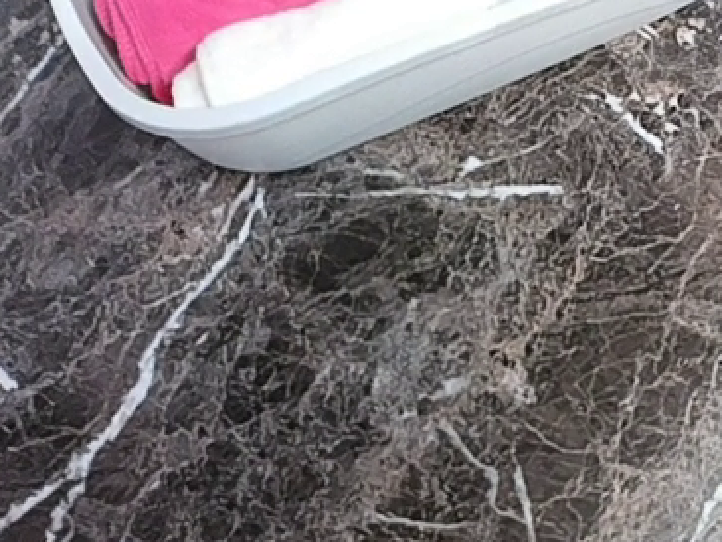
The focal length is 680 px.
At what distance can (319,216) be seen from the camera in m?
0.292

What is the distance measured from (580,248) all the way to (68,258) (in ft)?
0.755

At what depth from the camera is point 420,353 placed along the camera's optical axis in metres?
0.265

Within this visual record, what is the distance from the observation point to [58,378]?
0.277 meters

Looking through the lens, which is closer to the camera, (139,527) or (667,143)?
(139,527)

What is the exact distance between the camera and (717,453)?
236 millimetres

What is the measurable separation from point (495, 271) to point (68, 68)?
0.255 m

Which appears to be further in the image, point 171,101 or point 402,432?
point 171,101

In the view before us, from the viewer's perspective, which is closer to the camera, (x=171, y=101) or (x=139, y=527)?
(x=139, y=527)

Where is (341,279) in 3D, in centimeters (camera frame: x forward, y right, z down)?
(28.0, -0.8, 0.4)

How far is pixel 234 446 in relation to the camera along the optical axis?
259 mm

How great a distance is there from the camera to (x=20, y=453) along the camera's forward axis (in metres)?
0.266

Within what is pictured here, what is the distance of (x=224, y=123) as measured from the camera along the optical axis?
21.9 cm

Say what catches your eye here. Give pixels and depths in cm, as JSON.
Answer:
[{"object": "basin", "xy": [424, 95], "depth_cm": 26.5}, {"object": "marble desk", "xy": [461, 428], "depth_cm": 25.3}]

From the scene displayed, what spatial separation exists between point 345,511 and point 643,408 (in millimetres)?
123

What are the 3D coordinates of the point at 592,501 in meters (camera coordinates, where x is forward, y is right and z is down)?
(0.236, 0.087, 0.087)

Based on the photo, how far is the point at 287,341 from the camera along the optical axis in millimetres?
273

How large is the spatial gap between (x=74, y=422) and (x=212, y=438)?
2.54 inches
